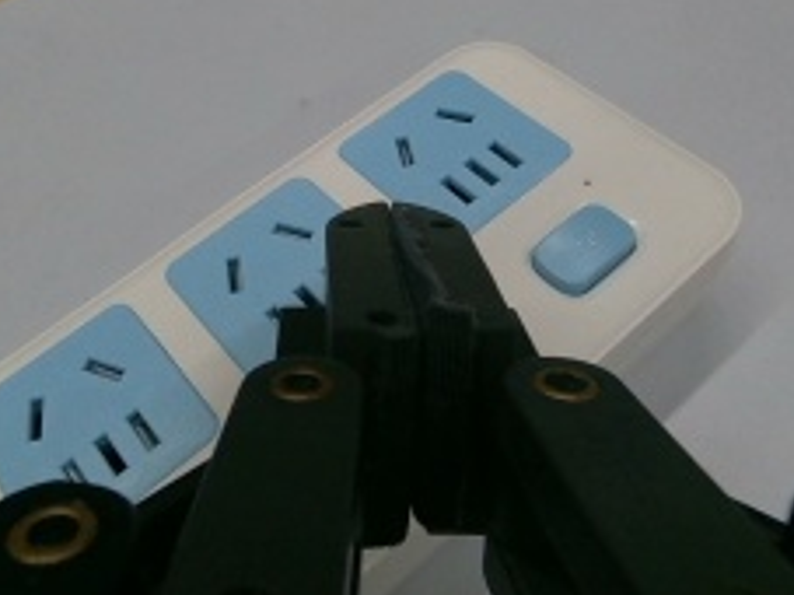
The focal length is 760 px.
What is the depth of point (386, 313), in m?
0.083
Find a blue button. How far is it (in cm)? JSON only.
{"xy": [582, 253], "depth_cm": 13.1}
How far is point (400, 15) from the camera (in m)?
0.217
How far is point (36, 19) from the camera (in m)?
0.237
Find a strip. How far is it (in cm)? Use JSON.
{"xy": [173, 302], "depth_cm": 13.7}
